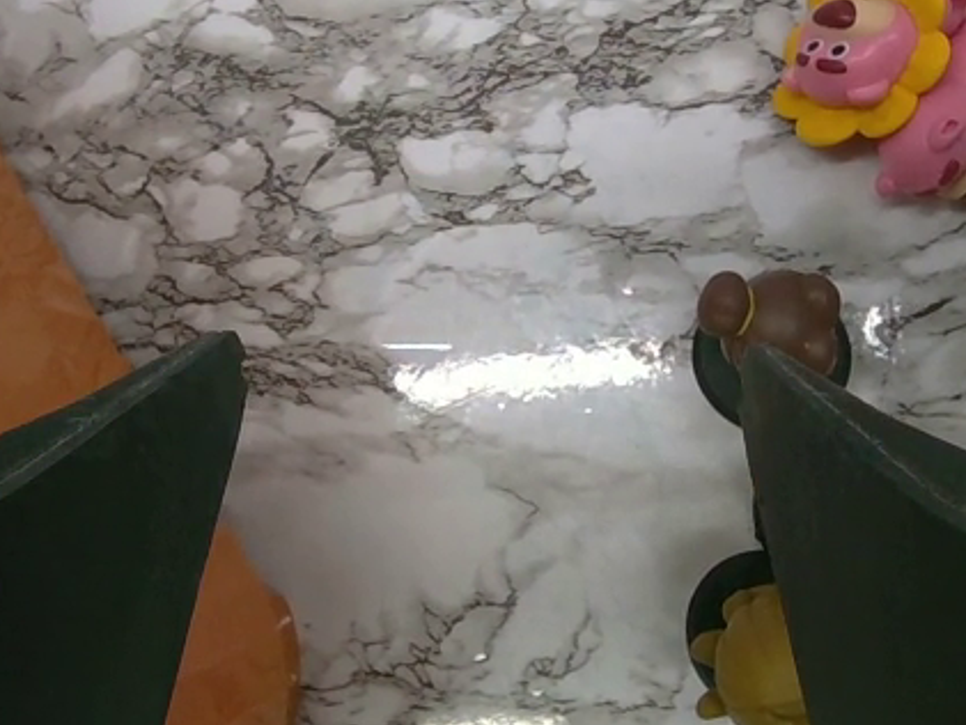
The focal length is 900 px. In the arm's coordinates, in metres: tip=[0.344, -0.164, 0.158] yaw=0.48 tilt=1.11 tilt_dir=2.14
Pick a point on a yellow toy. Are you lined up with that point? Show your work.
Yellow toy: at (767, 689)
Where the gripper would land, going straight down: (581, 416)
Offset right in the image ≈ 0.049 m
Offset up in the image ≈ -0.067 m
Image right, in the arm's axes = (cos(yaw), sin(yaw)) = (cos(0.48), sin(0.48)) = (0.887, 0.462)
Image up, in the arm's axes = (-sin(yaw), cos(yaw)) = (-0.462, 0.887)
Move = offset right * image right + offset up * image up = 0.049 * (0.887, 0.462) + (-0.067) * (-0.462, 0.887) = (0.074, -0.037) m
Goal = tip + move = (0.344, -0.164) + (0.074, -0.037) = (0.418, -0.201) m
Length of the move = sqrt(0.074^2 + (-0.037)^2) = 0.083 m
Lined up (within 0.02 m)? 0.083 >= 0.02, so no
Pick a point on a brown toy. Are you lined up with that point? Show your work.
Brown toy: at (769, 310)
Where the gripper would land, going straight down: (581, 416)
Offset right in the image ≈ 0.054 m
Offset up in the image ≈ 0.022 m
Image right, in the arm's axes = (cos(yaw), sin(yaw)) = (cos(0.48), sin(0.48)) = (0.887, 0.462)
Image up, in the arm's axes = (-sin(yaw), cos(yaw)) = (-0.462, 0.887)
Move = offset right * image right + offset up * image up = 0.054 * (0.887, 0.462) + 0.022 * (-0.462, 0.887) = (0.038, 0.044) m
Goal = tip + move = (0.344, -0.164) + (0.038, 0.044) = (0.382, -0.120) m
Length of the move = sqrt(0.038^2 + 0.044^2) = 0.058 m
Lined up (within 0.02 m)? 0.058 >= 0.02, so no
